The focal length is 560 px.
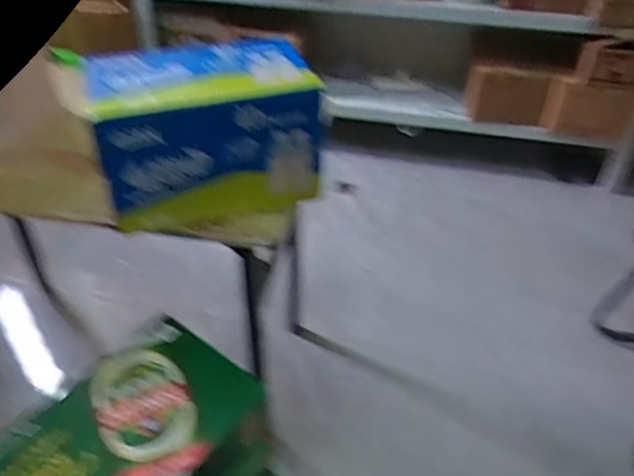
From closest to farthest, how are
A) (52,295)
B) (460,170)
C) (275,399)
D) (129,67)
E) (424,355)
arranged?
(129,67), (275,399), (424,355), (52,295), (460,170)

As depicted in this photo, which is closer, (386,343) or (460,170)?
(386,343)

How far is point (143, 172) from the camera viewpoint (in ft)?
2.840

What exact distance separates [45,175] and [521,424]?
4.312 ft

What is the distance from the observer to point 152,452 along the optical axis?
896 millimetres

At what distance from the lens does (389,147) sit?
2552 mm

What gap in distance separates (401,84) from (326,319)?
1284mm

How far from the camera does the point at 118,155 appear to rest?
843 mm

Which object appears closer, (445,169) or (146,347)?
(146,347)

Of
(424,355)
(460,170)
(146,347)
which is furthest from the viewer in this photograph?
(460,170)

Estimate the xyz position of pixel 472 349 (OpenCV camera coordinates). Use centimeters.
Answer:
(46.7, 33.5, 169.3)

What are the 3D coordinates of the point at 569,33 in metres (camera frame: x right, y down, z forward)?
(1.053, -0.855, 2.358)

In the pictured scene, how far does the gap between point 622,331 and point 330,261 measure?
93.6 centimetres

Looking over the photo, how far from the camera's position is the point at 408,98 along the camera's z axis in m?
2.491

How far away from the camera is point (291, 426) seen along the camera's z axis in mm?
1430

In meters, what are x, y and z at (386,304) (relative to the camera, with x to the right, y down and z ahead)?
(0.221, 0.212, 1.791)

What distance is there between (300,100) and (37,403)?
1353 millimetres

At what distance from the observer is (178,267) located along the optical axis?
6.632 ft

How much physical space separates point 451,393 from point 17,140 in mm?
1243

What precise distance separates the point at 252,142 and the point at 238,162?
0.039 m

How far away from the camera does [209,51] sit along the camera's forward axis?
99.0 centimetres

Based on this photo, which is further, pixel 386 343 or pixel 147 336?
pixel 386 343

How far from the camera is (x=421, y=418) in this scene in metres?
1.499
